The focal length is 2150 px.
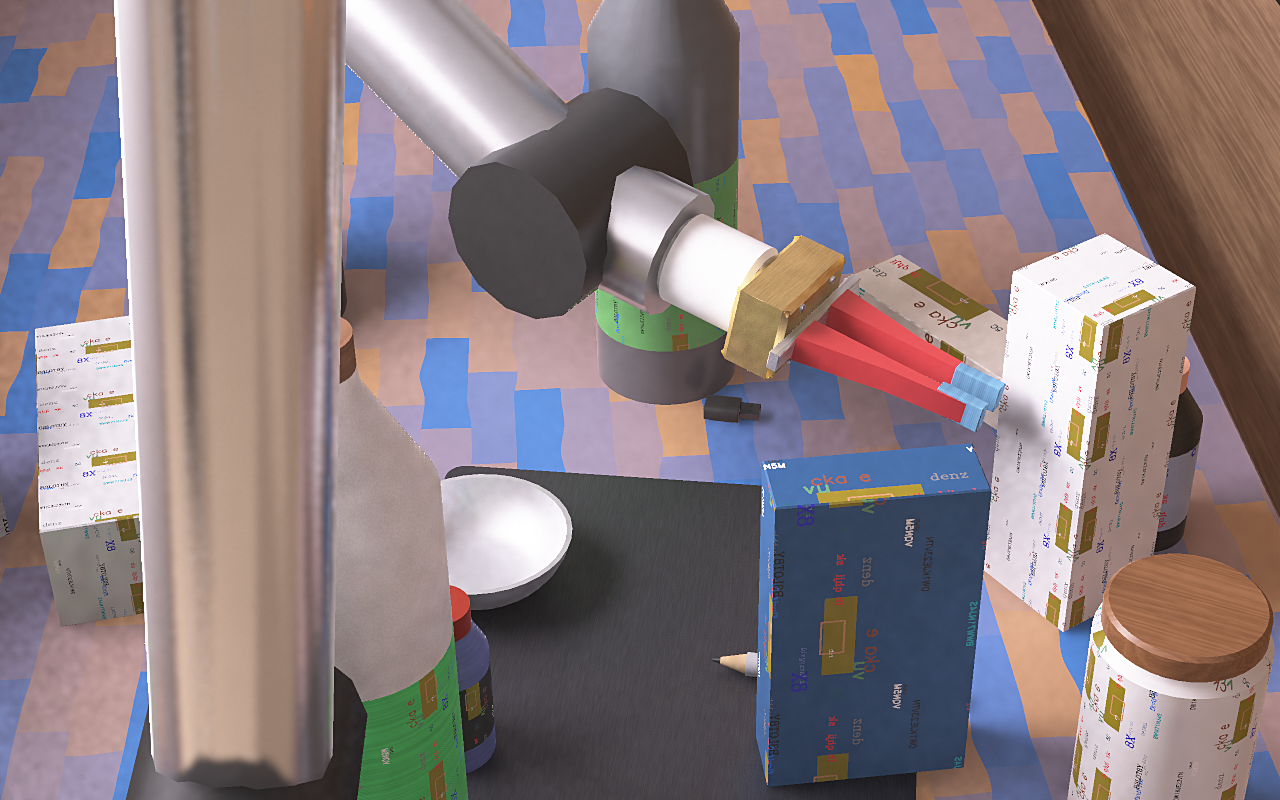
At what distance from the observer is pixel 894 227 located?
4.940ft

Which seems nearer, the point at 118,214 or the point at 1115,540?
the point at 1115,540

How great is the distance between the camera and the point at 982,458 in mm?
1287

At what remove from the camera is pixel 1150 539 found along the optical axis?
116.5cm

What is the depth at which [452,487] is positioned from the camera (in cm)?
122.3

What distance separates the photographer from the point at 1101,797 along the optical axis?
3.293 ft

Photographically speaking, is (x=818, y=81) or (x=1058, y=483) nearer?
(x=1058, y=483)

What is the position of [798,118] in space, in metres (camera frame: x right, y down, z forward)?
(0.121, -0.214, 1.638)

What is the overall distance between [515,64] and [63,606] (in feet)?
1.258

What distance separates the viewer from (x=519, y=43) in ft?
5.740

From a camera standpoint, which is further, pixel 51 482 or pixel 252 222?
pixel 51 482

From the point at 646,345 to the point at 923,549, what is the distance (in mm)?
361

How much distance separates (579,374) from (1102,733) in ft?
1.590

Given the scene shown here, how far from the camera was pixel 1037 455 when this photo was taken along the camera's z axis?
1.124 meters

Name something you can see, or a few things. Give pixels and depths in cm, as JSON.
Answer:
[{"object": "jar", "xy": [1173, 683], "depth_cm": 94.8}, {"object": "box", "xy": [868, 611], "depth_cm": 100.8}]

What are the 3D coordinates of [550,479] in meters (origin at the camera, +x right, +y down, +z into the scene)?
(-0.053, 0.047, 1.275)

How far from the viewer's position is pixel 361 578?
862 millimetres

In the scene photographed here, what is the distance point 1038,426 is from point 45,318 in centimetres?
68.0
